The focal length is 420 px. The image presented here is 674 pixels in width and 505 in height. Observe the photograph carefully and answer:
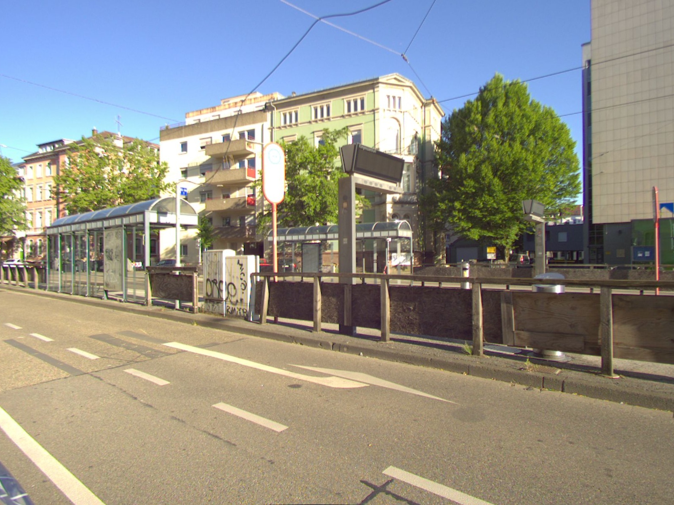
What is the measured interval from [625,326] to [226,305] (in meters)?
7.07

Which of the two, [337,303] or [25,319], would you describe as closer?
[337,303]

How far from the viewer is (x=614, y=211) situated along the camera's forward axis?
33855 millimetres

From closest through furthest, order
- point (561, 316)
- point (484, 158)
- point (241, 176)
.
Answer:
point (561, 316) → point (484, 158) → point (241, 176)

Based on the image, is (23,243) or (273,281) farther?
(23,243)

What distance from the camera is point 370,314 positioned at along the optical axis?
22.0 ft

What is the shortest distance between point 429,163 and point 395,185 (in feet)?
112

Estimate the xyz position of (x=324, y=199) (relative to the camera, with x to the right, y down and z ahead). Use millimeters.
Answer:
(-907, -3658, 29867)

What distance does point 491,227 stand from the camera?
32457 millimetres

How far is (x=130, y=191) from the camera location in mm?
42871

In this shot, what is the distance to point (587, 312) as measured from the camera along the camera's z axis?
4.90 metres

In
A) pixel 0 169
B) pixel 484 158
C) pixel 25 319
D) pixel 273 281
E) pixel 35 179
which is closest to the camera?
pixel 273 281

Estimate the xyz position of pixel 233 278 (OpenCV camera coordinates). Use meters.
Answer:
(-2.24, 0.54, 8.94)

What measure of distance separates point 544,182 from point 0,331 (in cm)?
3028

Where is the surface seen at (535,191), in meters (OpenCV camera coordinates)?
(14.95, -4.52, 32.47)

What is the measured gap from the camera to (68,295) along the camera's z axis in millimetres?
15296

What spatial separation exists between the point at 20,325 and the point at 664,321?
11.5 metres

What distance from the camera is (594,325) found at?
15.9ft

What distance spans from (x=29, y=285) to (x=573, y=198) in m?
36.3

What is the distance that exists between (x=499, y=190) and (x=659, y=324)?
84.5 ft

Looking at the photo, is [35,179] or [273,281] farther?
[35,179]

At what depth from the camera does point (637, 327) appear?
461cm

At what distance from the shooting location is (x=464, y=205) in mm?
31944
